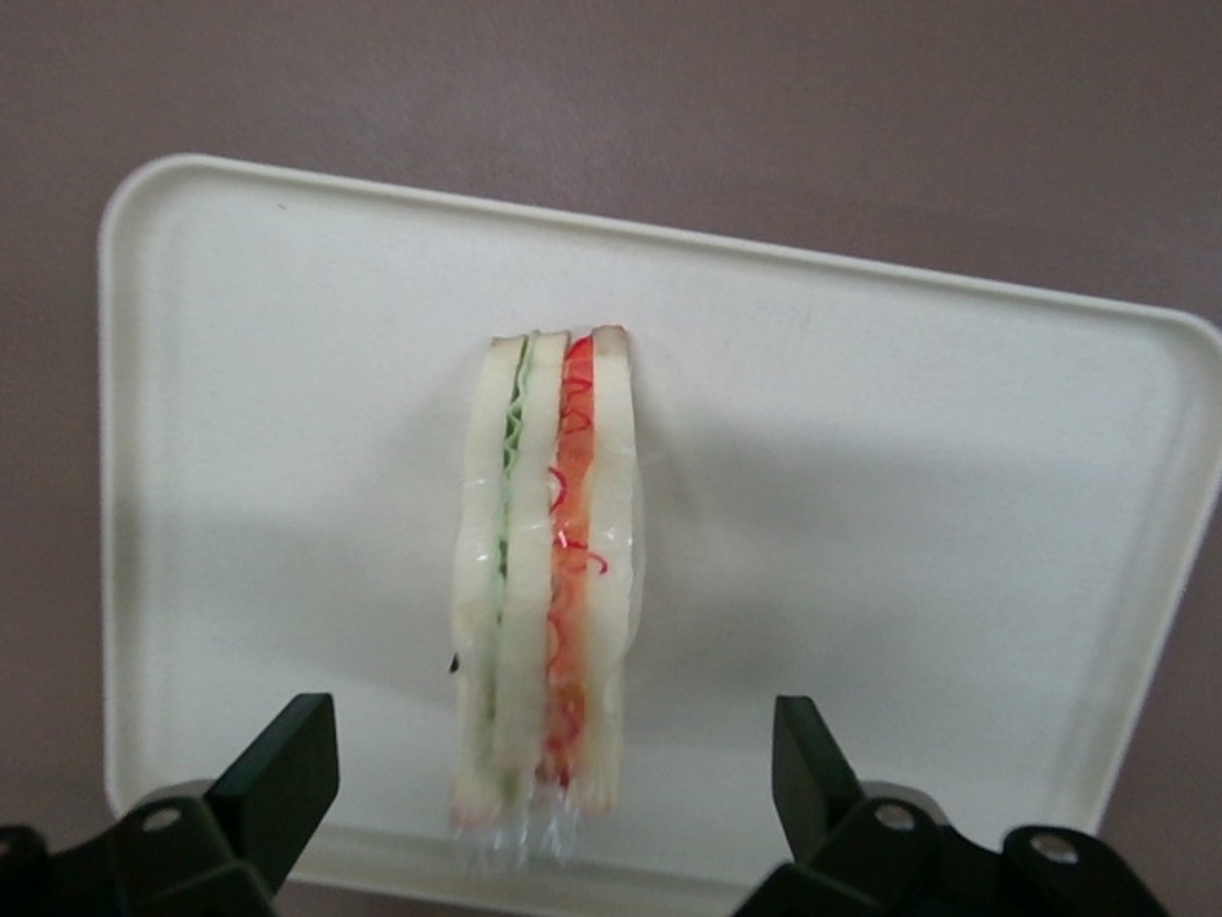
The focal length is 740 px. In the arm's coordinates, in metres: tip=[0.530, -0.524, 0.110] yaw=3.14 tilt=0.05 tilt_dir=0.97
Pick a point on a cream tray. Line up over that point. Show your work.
Cream tray: pixel (881, 497)
Going straight down, the gripper lands at: (569, 658)
Error right in the picture ≈ 0.105 m
Error up in the picture ≈ 0.020 m
Picture right, in the arm's axes = (cos(yaw), sin(yaw)) = (cos(3.14), sin(3.14)) = (-1.000, 0.002)
Picture up, in the arm's axes = (-sin(yaw), cos(yaw)) = (-0.002, -1.000)
Move = error right × picture right + error up × picture up = 0.105 × (-1.000, 0.002) + 0.020 × (-0.002, -1.000) = (-0.105, -0.020) m
New position = tip + move = (0.530, -0.524) + (-0.105, -0.020) = (0.425, -0.544) m
Length of the move = √((-0.105)² + (-0.020)²) = 0.107 m
Already lined up (within 0.02 m)? 0.107 ≥ 0.02, so no
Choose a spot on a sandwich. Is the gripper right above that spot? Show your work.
Sandwich: pixel (548, 575)
Going straight down, the gripper lands at: (569, 658)
Error right in the picture ≈ -0.005 m
Error up in the picture ≈ 0.020 m
Picture right, in the arm's axes = (cos(yaw), sin(yaw)) = (cos(3.14), sin(3.14)) = (-1.000, 0.002)
Picture up, in the arm's axes = (-sin(yaw), cos(yaw)) = (-0.002, -1.000)
Move = error right × picture right + error up × picture up = -0.005 × (-1.000, 0.002) + 0.020 × (-0.002, -1.000) = (0.005, -0.020) m
New position = tip + move = (0.530, -0.524) + (0.005, -0.020) = (0.535, -0.544) m
Length of the move = √(0.005² + (-0.020)²) = 0.021 m
Lined up (within 0.02 m)? 0.021 ≥ 0.02, so no
